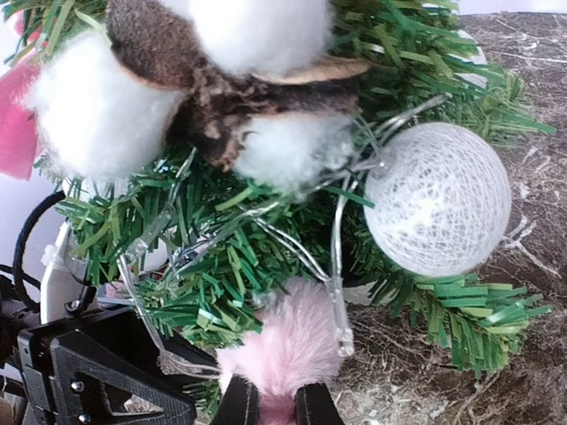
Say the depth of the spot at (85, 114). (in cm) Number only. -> 4.9
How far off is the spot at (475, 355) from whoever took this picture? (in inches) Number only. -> 2.8
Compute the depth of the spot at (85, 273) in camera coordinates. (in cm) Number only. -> 16.5
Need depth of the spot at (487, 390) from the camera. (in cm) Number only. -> 14.4
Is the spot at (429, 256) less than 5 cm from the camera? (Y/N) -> N
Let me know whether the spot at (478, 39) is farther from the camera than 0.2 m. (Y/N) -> Y
